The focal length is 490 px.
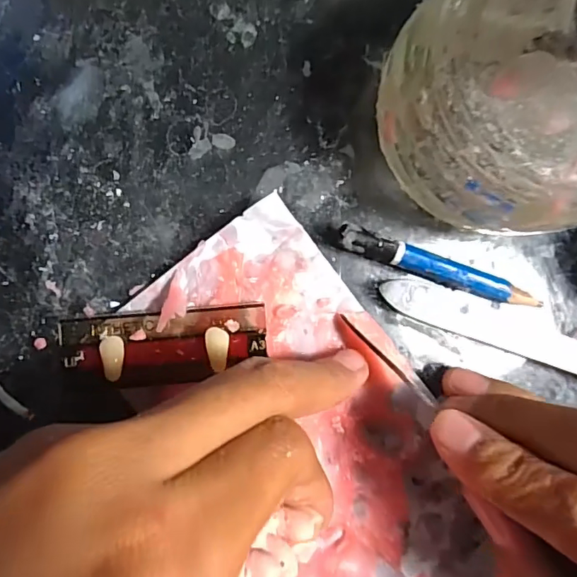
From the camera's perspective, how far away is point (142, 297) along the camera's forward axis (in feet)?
0.477

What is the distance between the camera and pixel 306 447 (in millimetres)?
108

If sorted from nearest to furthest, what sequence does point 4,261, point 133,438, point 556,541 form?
point 133,438 < point 556,541 < point 4,261

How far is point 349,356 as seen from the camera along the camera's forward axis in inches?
5.91

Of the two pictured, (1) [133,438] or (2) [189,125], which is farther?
(2) [189,125]

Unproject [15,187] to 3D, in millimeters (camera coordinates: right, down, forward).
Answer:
(-85, -32, 140)

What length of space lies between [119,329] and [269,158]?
7.1 cm

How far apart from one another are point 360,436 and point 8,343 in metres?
0.113

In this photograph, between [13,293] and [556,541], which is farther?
[13,293]

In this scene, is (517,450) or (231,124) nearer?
(517,450)

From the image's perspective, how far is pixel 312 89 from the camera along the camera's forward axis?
0.156 meters

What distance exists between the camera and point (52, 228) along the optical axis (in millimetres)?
142

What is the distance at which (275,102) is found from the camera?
6.05 inches

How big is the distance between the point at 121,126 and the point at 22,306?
0.209ft

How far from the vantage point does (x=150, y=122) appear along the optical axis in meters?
0.147

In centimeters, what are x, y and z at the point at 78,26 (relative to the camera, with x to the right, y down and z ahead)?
(-6.7, -8.3, 14.4)

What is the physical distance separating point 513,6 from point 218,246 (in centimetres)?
9.4

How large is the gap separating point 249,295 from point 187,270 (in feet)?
0.068

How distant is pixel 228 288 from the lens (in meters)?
0.148

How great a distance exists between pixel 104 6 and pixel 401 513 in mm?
185

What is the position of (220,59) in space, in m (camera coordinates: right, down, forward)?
(-0.023, -0.074, 0.152)

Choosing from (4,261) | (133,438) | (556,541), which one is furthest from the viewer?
(4,261)

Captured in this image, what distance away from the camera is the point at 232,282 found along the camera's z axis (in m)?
0.148
